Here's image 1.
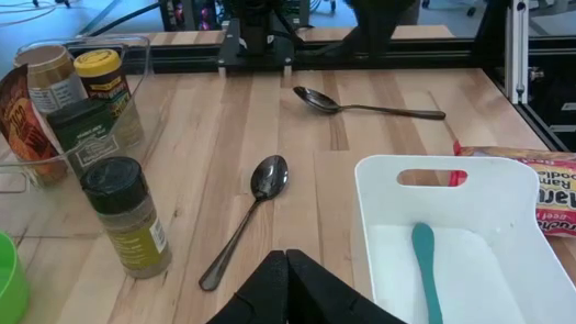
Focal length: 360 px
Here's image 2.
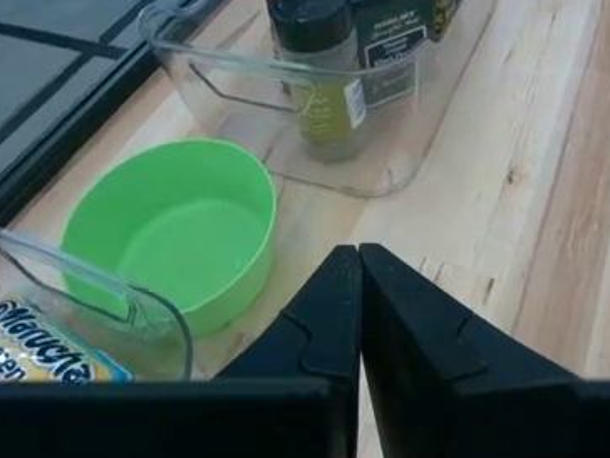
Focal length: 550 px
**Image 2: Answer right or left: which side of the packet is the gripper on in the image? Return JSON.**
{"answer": "right"}

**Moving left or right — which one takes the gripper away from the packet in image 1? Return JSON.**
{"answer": "left"}

